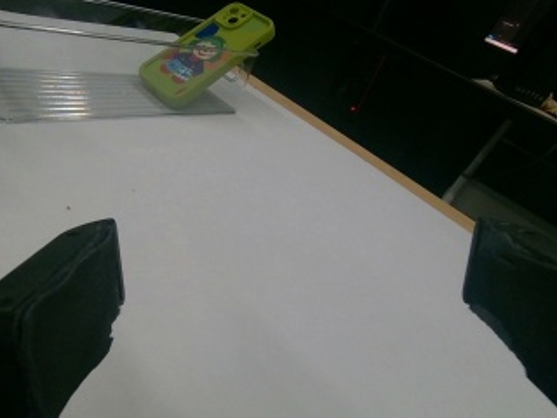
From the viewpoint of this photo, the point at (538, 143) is 1.503 m away.
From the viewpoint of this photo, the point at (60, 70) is 0.283 m away.
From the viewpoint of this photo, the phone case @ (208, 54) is 0.366 m away.
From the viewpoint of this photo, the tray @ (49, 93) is 0.292 m away.
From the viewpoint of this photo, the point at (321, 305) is 0.247 m away.
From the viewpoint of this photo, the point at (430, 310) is 0.289 m away.
